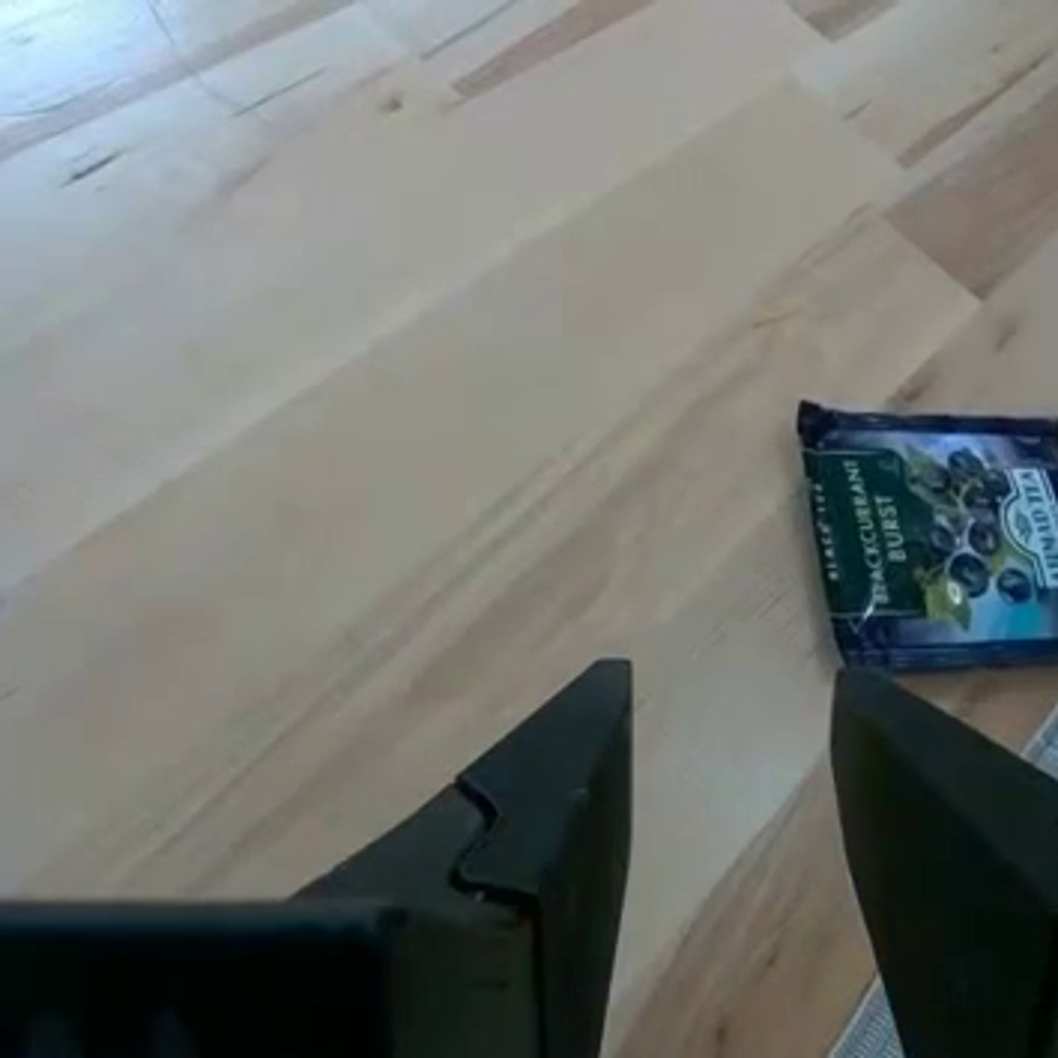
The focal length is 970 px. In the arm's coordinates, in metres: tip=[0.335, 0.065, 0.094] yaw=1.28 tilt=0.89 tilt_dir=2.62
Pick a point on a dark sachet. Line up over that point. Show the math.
Dark sachet: pixel (960, 572)
Going straight down, the gripper lands at: (598, 866)
Gap right in the picture ≈ 0.081 m
Gap up in the picture ≈ 0.067 m
Picture right, in the arm's axes = (cos(yaw), sin(yaw)) = (cos(1.28), sin(1.28)) = (0.287, 0.958)
Picture up, in the arm's axes = (-sin(yaw), cos(yaw)) = (-0.958, 0.287)
Move = gap right × picture right + gap up × picture up = 0.081 × (0.287, 0.958) + 0.067 × (-0.958, 0.287) = (-0.041, 0.097) m
Goal = tip + move = (0.335, 0.065) + (-0.041, 0.097) = (0.294, 0.162) m
Distance to move = √((-0.041)² + 0.097²) = 0.105 m
Lined up already (within 0.02 m)? 0.105 ≥ 0.02, so no
